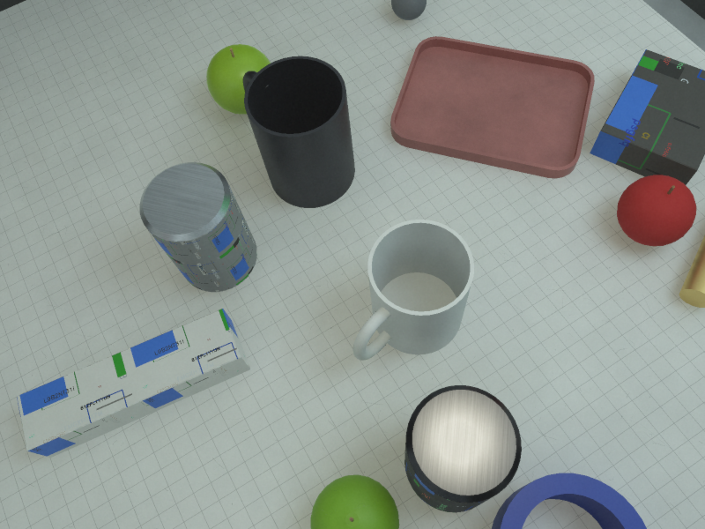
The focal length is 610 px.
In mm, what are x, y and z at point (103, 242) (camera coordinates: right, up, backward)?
(-246, 21, -599)

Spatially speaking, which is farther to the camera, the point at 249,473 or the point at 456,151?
the point at 456,151

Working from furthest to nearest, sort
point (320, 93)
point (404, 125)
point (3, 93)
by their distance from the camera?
1. point (3, 93)
2. point (404, 125)
3. point (320, 93)

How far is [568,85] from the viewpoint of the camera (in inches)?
25.13

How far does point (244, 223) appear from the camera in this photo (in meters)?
0.532

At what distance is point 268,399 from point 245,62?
1.081ft

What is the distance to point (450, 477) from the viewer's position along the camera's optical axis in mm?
380

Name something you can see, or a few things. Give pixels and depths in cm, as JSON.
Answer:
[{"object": "tray", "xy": [494, 106], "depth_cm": 63.4}, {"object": "can", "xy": [461, 448], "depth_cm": 38.7}, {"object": "mug", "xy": [296, 109], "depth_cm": 59.2}]

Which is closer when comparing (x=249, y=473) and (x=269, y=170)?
(x=249, y=473)

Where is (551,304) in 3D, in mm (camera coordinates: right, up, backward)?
(177, -36, -540)

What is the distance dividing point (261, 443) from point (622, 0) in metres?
0.617

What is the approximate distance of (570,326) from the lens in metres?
0.530

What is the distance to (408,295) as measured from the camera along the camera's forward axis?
54.9cm

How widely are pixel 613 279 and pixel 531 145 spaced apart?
0.157 m

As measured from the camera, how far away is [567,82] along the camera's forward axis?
0.641 metres

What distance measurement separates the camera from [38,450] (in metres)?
0.487

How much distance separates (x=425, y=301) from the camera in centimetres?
54.5

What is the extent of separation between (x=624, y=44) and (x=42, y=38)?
67.1cm
